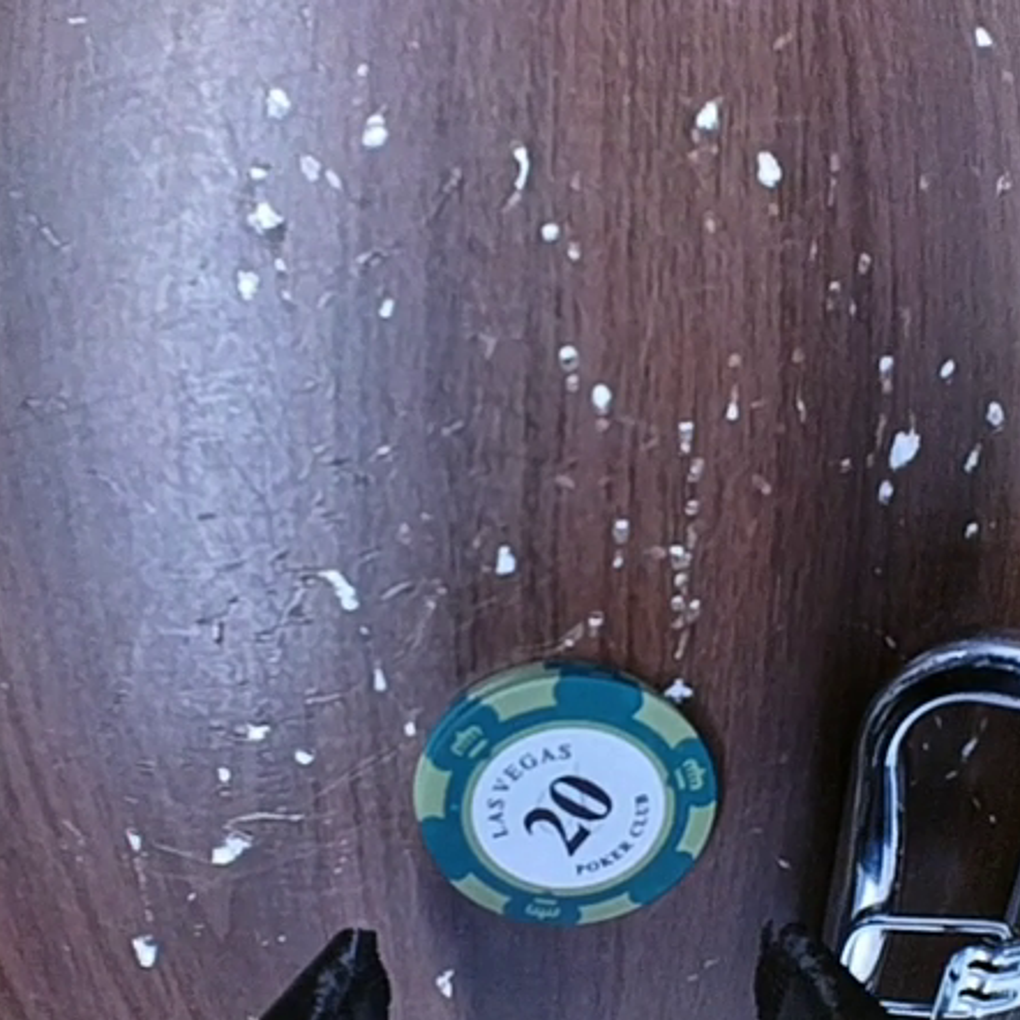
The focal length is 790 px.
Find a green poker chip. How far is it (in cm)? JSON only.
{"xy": [564, 785], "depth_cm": 9.8}
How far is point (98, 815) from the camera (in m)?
0.103
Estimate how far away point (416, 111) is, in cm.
8.3
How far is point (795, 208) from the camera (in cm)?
8.9
